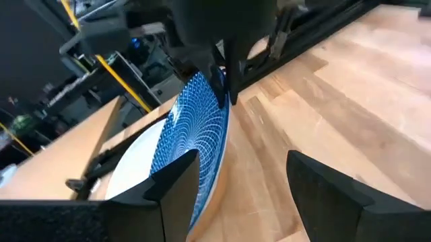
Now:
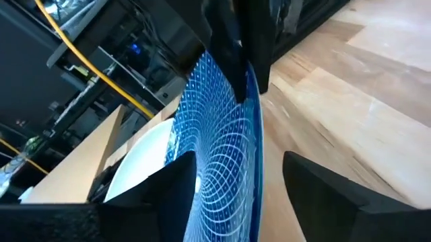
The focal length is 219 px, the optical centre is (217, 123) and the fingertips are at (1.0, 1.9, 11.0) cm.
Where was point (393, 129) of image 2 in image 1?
[328, 140]
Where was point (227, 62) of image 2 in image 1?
[215, 87]
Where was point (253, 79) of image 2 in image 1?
[228, 99]
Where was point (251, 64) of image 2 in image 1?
[229, 91]
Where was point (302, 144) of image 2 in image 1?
[268, 144]
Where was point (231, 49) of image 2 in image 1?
[219, 81]
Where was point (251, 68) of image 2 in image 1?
[228, 93]
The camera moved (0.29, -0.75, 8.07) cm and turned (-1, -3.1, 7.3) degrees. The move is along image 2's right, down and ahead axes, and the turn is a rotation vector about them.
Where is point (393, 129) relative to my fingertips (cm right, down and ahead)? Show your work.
In image 1: (328, 140)
Lens distortion: small
Corrected for the turn = (328, 140) rotated by (1, 3.1, -7.3) degrees = (344, 121)
Shift in x = 344 − 393 = -49 px
Pixels from centre = 344 − 217 = 127 px
Depth = (focal length × move right − pixels from centre × move ahead) ÷ shift = (219 × 0.29 − 127 × 8.07) ÷ (-49) = (63.51 − 1024.89) ÷ (-49) = -961.38 ÷ (-49) = 19.6 cm
Right of the camera ≈ 16.0 cm
Down from the camera ≈ 0.6 cm
Offset = (right, down, depth) − fingertips = (16.0, 0.6, 19.6) − (1.0, 1.9, 11.0) = (15.0, -1.3, 8.6) cm
Is that point where the fingertips would close? no
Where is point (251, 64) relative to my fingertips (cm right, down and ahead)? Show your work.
In image 1: (229, 91)
Lens distortion: small, but the shift is too small to rely on once the turn is undone
Estimated depth ≈ 11.0 cm
Right of the camera = (x − centre x) × depth ÷ focal length = (251 − 217) × 11.0 ÷ 219 = 1.7 cm
Down from the camera = (y − centre y) × depth ÷ focal length = (64 − 123) × 11.0 ÷ 219 = -3.0 cm
Offset = (right, down, depth) − fingertips = (1.7, -3.0, 11.0) − (1.0, 1.9, 11.0) = (0.7, -4.9, 0.0) cm
Is that point where the fingertips would close? no
